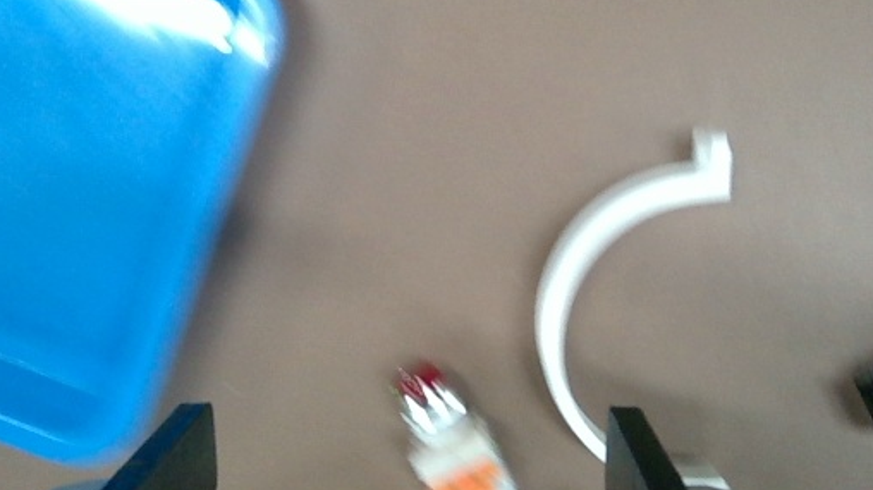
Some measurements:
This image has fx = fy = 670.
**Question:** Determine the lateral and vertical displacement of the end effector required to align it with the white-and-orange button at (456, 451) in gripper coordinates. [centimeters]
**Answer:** Move 1.2 centimeters to the right and 7.7 centimeters down.

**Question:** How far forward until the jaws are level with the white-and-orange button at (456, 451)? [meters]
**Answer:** 0.151 meters in the pointing direction.

